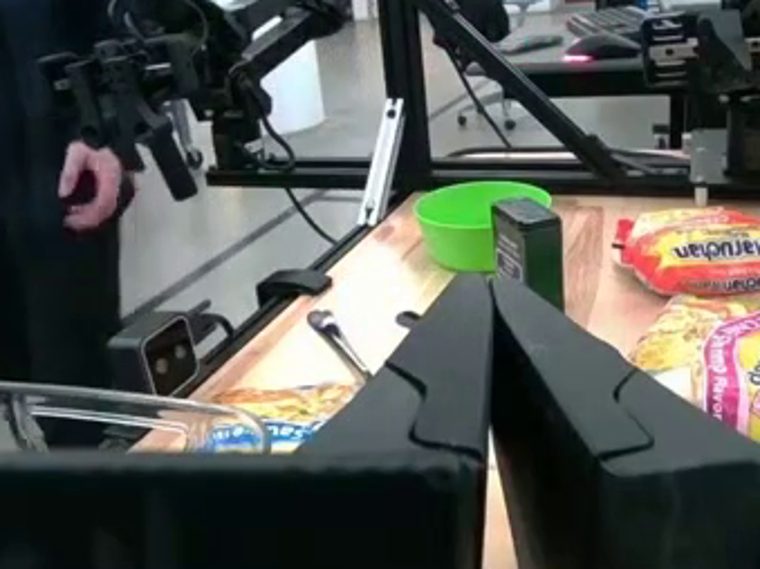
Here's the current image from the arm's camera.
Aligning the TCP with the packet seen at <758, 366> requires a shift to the right.
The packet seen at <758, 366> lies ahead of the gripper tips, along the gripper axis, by 21.4 cm.
